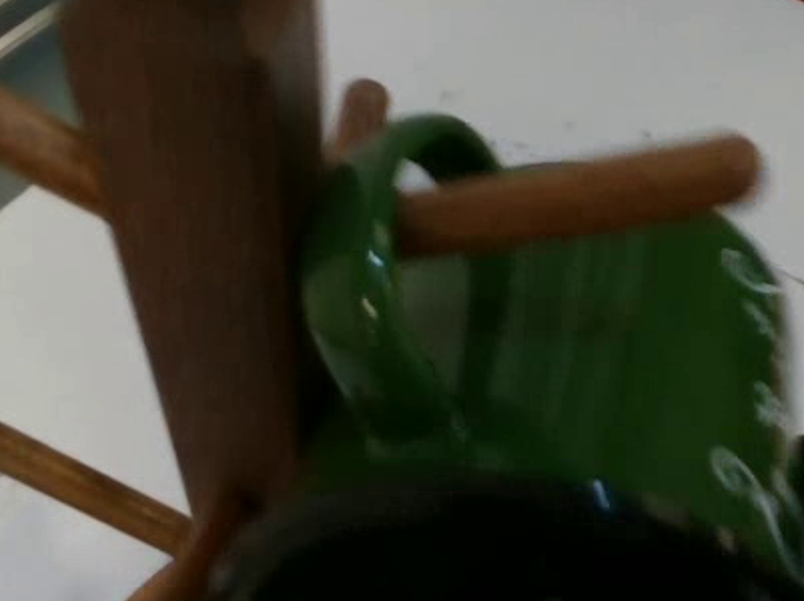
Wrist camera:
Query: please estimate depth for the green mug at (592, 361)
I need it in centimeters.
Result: approx. 16.8 centimeters
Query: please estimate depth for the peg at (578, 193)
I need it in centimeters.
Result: approx. 15.2 centimeters
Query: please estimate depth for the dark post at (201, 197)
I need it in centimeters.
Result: approx. 15.1 centimeters
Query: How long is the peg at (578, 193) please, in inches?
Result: approx. 1.9 inches
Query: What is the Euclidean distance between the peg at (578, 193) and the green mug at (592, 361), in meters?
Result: approx. 0.027 meters
